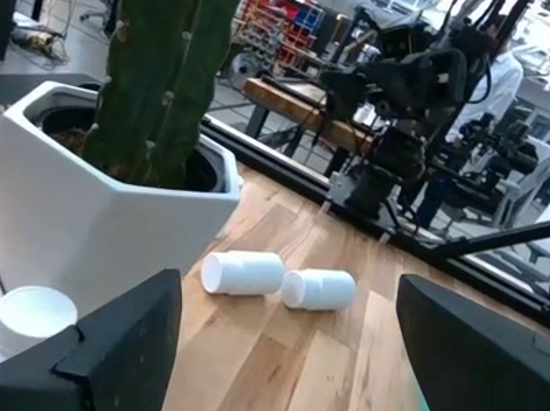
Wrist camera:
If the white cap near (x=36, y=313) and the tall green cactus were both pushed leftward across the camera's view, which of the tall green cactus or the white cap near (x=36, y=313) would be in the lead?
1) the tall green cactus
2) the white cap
2)
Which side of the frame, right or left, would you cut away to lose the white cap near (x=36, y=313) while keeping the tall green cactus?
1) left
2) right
1)
